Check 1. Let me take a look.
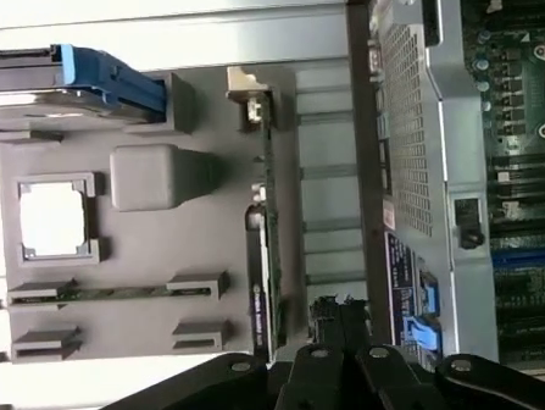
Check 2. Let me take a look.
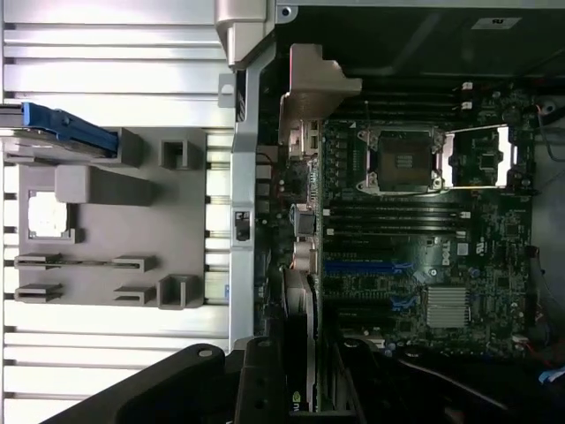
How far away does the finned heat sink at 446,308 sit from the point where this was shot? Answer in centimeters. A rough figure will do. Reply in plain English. The finned heat sink at 446,308 has a depth from the camera of 38 centimetres.
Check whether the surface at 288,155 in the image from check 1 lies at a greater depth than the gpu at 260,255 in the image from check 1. Yes
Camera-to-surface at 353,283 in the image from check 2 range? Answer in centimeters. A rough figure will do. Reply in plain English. The distance between the lens and the surface at 353,283 in the image from check 2 is 38 centimetres.
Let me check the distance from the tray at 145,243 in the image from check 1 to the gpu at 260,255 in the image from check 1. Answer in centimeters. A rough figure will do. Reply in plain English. Between the tray at 145,243 in the image from check 1 and the gpu at 260,255 in the image from check 1, the distance is 12 centimetres.
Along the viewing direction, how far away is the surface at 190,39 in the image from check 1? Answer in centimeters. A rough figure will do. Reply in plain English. From the lens, the surface at 190,39 in the image from check 1 is about 35 centimetres away.
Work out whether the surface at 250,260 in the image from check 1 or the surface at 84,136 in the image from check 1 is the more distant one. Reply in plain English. Between the surface at 250,260 in the image from check 1 and the surface at 84,136 in the image from check 1, the greater distance from the camera belongs to the surface at 84,136 in the image from check 1.
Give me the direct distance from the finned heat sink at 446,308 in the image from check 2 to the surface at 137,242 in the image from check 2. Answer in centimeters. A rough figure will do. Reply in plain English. In the real scene, the finned heat sink at 446,308 in the image from check 2 and the surface at 137,242 in the image from check 2 are separated by 35 centimetres, point to point.
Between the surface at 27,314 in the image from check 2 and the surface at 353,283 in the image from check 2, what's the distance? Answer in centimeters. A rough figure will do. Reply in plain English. distance from the surface at 27,314 in the image from check 2 to the surface at 353,283 in the image from check 2 is roughly 39 centimetres
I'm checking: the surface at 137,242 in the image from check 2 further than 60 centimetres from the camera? No
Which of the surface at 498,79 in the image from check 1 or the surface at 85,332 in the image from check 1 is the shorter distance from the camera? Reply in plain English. Looking at the surface at 498,79 in the image from check 1 and the surface at 85,332 in the image from check 1, what sits nearer the lens is the surface at 498,79 in the image from check 1.
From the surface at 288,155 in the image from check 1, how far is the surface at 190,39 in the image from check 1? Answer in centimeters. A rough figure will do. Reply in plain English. The real-world distance between the surface at 288,155 in the image from check 1 and the surface at 190,39 in the image from check 1 is approximately 11 centimetres.
